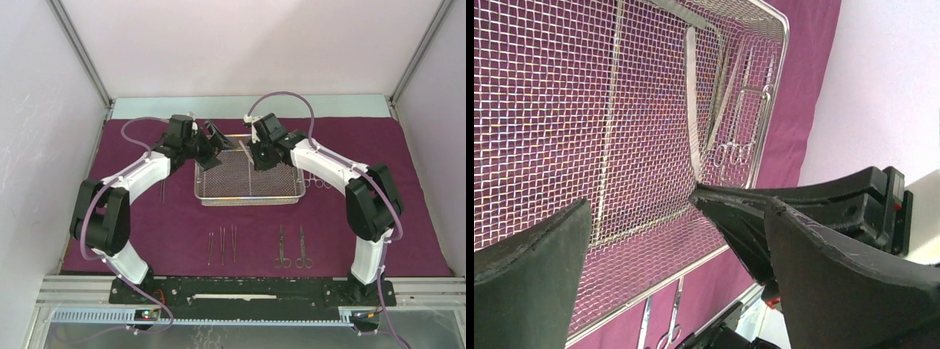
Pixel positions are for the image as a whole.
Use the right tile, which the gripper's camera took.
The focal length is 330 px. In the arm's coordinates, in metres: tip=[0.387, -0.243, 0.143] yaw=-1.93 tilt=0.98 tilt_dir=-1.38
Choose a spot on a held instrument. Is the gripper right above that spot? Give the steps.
Held instrument: pixel (690, 95)
Going straight down, the gripper lands at: (530, 144)
Error right in the picture ≈ 0.174 m
Error up in the picture ≈ 0.002 m
Picture right, in the arm's axes = (cos(yaw), sin(yaw)) = (cos(-1.93), sin(-1.93)) = (-0.352, -0.936)
Picture up, in the arm's axes = (-sin(yaw), cos(yaw)) = (0.936, -0.352)
Move = error right · picture right + error up · picture up = 0.174 · (-0.352, -0.936) + 0.002 · (0.936, -0.352) = (-0.059, -0.164) m
Target = tip + move = (0.387, -0.243) + (-0.059, -0.164) = (0.328, -0.407) m
Length of the move = √((-0.059)² + (-0.164)²) = 0.174 m
Lined up (within 0.02 m)? 0.174 ≥ 0.02, so no
